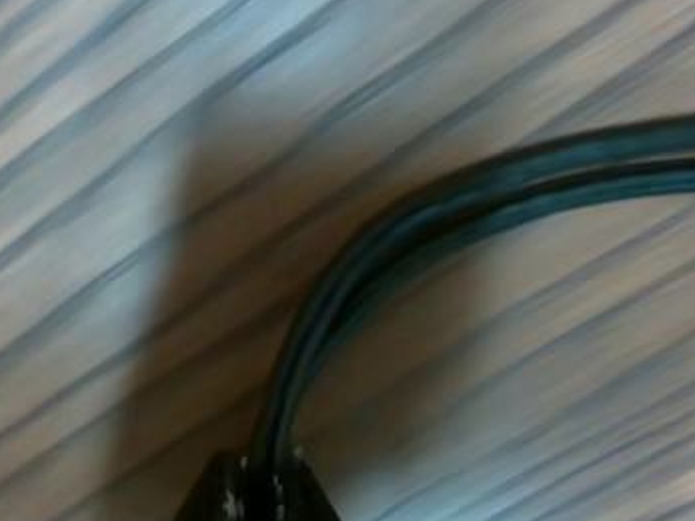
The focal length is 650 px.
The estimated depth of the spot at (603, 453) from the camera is 10.1 centimetres.
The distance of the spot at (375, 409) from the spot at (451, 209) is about 3.1 centimetres.
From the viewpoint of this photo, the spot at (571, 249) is 9.6 centimetres away.
